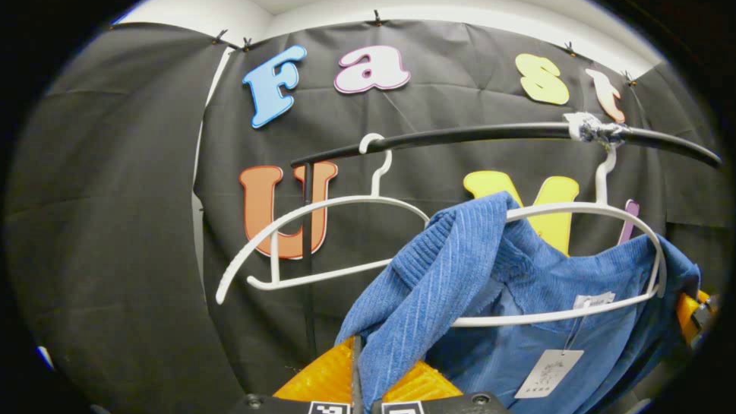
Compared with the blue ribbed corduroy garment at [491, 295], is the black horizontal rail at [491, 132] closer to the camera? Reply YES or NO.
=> NO
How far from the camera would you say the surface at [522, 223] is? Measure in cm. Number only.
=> 14.8
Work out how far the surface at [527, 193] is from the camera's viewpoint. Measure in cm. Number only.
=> 52.3
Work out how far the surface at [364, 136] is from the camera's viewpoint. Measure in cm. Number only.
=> 60.0
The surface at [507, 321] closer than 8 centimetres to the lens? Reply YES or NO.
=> NO
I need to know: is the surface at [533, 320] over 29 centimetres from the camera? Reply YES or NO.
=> NO
